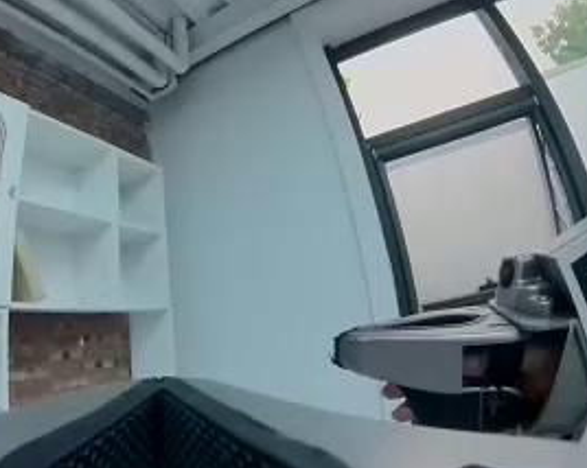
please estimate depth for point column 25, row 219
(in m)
Point column 25, row 219 sits 0.86 meters from the camera.
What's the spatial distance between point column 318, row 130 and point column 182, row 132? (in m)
Measured in 3D, the distance from point column 318, row 130 to point column 182, row 132 is 0.79 meters.
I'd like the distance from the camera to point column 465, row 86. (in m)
The z-distance from the camera to point column 465, row 86 is 1.68 meters.
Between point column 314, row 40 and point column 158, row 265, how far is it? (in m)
A string stretched from point column 158, row 265 to point column 314, row 40 would measure 1.40 meters.
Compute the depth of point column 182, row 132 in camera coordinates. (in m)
The camera is separated from point column 182, row 132 by 1.79 meters.
